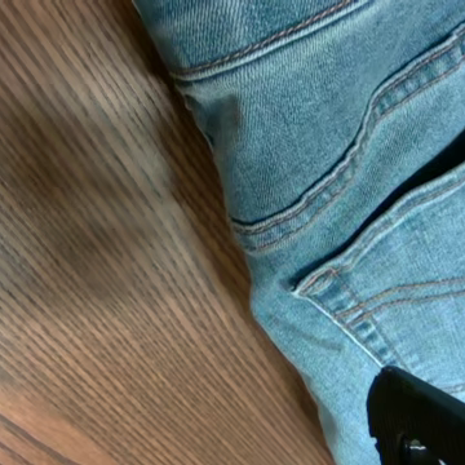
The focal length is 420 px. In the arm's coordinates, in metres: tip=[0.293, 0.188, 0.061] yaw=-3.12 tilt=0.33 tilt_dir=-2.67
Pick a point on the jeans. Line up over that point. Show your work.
Jeans: at (389, 110)
Spot straight below the gripper: (117, 266)
Gap right in the picture ≈ 0.089 m
Gap up in the picture ≈ 0.059 m
Picture right, in the arm's axes = (cos(yaw), sin(yaw)) = (cos(-3.12), sin(-3.12)) = (-1.000, -0.022)
Picture up, in the arm's axes = (-sin(yaw), cos(yaw)) = (0.022, -1.000)
Move = gap right × picture right + gap up × picture up = 0.089 × (-1.000, -0.022) + 0.059 × (0.022, -1.000) = (-0.088, -0.061) m
Target = tip + move = (0.293, 0.188) + (-0.088, -0.061) = (0.205, 0.127) m
Length of the move = √((-0.088)² + (-0.061)²) = 0.107 m
Lined up already (within 0.02 m)? 0.107 ≥ 0.02, so no
